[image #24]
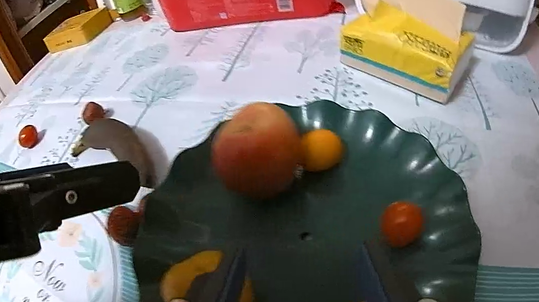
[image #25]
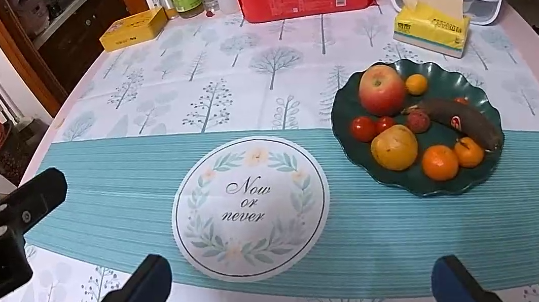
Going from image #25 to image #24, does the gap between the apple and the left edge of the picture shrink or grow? shrink
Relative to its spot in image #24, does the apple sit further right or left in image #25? right
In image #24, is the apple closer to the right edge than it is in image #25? no
